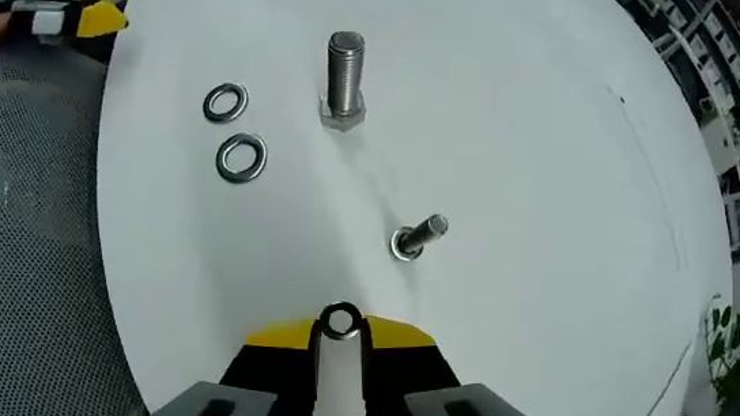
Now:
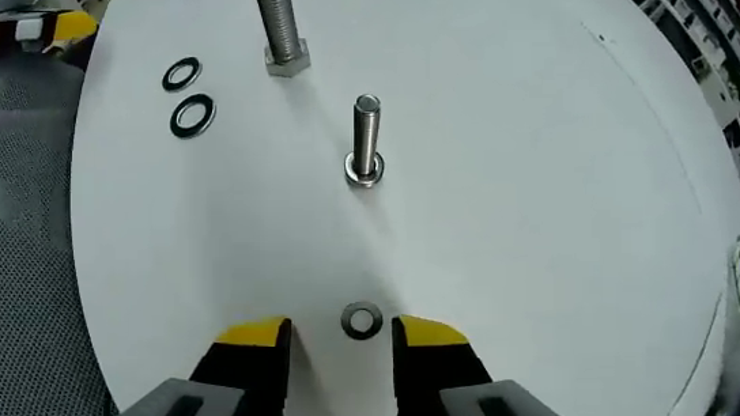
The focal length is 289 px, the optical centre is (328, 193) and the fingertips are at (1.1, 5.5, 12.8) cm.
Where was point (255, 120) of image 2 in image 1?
[307, 174]
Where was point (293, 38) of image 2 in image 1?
[353, 97]
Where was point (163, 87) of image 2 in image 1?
[204, 114]
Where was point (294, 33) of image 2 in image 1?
[355, 92]
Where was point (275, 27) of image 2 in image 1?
[340, 85]
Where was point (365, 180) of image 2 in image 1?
[406, 256]
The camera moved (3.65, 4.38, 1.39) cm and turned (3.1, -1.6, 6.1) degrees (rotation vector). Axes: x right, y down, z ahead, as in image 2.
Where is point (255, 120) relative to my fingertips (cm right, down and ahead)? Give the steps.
In image 1: (307, 174)
Lens distortion: small
Without the rotation = (307, 174) rotated by (-3.1, 1.6, -6.1) degrees = (314, 192)
Parallax in y = 192 - 120 = 72 px
Pixels from centre = 192 - 193 = -1 px
Depth = (focal length · move down - pixels from centre · move ahead) / parallax = (289 · 4.38 - (-1) · 1.39) / 72 = (1265.82 - (-1.39)) / 72 = 1267.21 / 72 = 17.6 cm
Right of the camera ≈ -4.7 cm
Down from the camera ≈ -4.7 cm
From the fingertips = (right, down, depth) - fingertips = (-4.7, -4.7, 17.6) - (1.1, 5.5, 12.8) = (-5.8, -10.2, 4.8) cm
If I closed now, would that point be between the fingertips? no
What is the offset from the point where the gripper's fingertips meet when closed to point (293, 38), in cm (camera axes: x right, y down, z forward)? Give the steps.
In image 1: (353, 97)
Lens distortion: too large to triangulate
Depth by eye ≈ 16.1 cm
Right of the camera ≈ -2.2 cm
Down from the camera ≈ -9.7 cm
From the fingertips = (right, down, depth) - fingertips = (-2.2, -9.7, 16.1) - (1.1, 5.5, 12.8) = (-3.3, -15.2, 3.3) cm
If I closed now, would that point be between the fingertips? no
